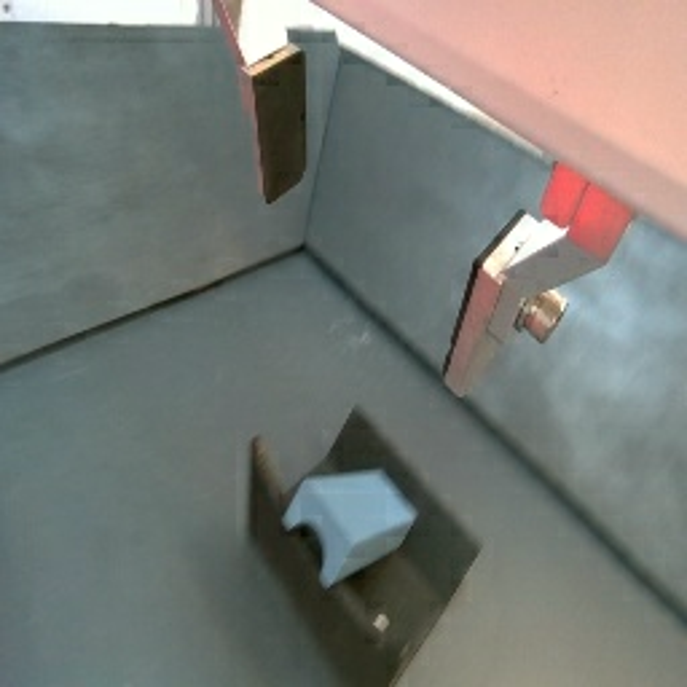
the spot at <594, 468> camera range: 35.3 cm.
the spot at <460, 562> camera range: 28.1 cm.
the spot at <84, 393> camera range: 34.2 cm.
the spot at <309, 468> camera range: 33.9 cm.
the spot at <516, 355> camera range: 39.7 cm.
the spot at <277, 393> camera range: 38.2 cm.
